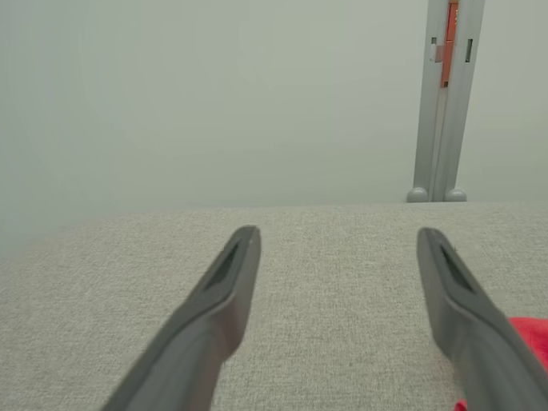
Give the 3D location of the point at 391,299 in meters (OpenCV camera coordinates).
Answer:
(0.084, 0.067, 0.267)

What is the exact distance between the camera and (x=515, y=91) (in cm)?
60.3

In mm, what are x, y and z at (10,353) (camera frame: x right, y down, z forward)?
(-175, 99, 277)

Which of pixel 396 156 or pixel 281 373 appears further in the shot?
pixel 396 156

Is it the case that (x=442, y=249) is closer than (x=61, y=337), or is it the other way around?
(x=442, y=249)

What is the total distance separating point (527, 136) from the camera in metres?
0.632

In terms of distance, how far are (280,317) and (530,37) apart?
59.7cm

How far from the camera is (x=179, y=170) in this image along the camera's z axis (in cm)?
75.7

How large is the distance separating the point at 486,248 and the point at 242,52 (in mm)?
496

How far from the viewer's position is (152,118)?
71.6cm

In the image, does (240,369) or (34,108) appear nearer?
(240,369)

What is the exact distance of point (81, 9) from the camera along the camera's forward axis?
647 millimetres

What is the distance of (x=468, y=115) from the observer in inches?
25.01

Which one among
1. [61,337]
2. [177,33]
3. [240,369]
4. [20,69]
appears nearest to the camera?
[240,369]

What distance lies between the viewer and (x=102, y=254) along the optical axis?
1.233 ft

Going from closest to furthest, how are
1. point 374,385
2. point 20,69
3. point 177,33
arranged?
1. point 374,385
2. point 177,33
3. point 20,69

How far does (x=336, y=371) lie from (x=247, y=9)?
22.29 inches

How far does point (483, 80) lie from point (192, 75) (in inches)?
18.83

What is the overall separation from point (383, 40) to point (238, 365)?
0.554 metres

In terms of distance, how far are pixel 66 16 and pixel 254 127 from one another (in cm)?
33.2

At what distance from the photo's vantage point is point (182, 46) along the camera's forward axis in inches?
25.75

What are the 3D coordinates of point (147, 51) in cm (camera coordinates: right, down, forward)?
(-20.0, -24.7, 66.5)

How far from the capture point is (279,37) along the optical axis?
0.629 meters
